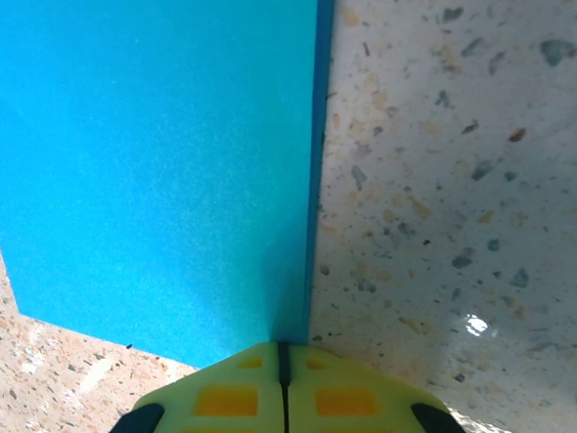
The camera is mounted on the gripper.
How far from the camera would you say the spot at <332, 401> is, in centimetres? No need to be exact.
7
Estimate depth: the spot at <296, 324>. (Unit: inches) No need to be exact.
3
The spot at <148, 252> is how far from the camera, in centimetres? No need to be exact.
9
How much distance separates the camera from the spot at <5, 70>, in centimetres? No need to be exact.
8
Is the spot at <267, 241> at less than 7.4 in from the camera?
Yes.
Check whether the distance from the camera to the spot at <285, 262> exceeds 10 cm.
No.
